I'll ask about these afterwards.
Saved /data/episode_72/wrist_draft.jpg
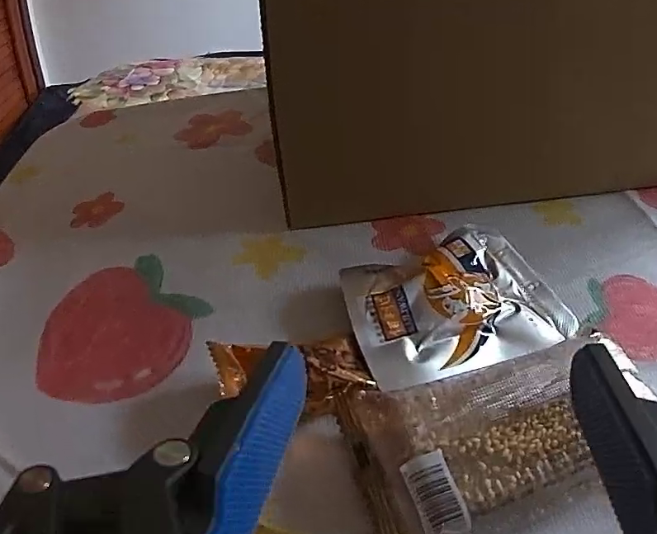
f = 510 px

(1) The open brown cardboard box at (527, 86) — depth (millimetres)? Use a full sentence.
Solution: From the look of it, the open brown cardboard box at (527, 86) is 191 mm from the camera.
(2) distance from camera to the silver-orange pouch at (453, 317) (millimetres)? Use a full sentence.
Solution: The silver-orange pouch at (453, 317) has a depth from the camera of 172 mm.
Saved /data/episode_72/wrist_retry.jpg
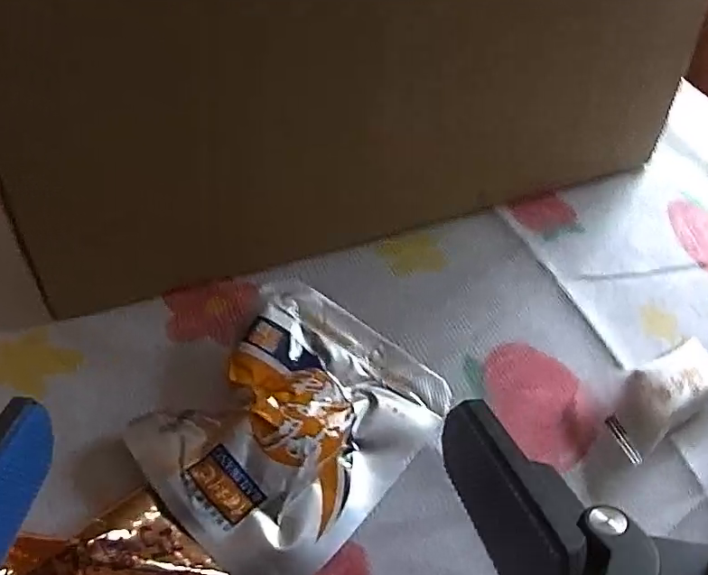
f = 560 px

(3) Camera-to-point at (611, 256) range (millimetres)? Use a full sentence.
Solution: Seen from the camera, the point at (611, 256) lies at a depth of 219 mm.
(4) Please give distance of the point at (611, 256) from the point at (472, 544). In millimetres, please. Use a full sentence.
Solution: Measured in 3D, the distance from the point at (611, 256) to the point at (472, 544) is 139 mm.
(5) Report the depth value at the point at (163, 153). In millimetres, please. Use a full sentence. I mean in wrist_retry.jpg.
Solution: The camera is separated from the point at (163, 153) by 138 mm.
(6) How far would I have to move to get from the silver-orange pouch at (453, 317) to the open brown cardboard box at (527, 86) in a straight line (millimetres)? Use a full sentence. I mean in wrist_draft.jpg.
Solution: The open brown cardboard box at (527, 86) lies at a distance from the silver-orange pouch at (453, 317) of about 103 mm.
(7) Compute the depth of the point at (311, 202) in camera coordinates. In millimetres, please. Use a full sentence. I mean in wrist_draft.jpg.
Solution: The scene depth at the point at (311, 202) is 226 mm.
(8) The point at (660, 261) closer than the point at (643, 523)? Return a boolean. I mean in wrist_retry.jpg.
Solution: False
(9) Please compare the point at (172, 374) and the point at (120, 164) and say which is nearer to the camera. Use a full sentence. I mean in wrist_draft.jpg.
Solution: Between the point at (172, 374) and the point at (120, 164), the lens is nearest to the point at (172, 374).
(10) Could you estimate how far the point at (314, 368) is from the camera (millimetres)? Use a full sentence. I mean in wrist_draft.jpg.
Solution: Looking through the camera, the point at (314, 368) is about 159 mm away.
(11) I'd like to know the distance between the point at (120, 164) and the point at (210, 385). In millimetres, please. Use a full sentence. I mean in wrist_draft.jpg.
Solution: The straight-line distance between the point at (120, 164) and the point at (210, 385) is 186 mm.
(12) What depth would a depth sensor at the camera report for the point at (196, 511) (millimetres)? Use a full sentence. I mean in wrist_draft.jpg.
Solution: The point at (196, 511) has a depth from the camera of 77 mm.
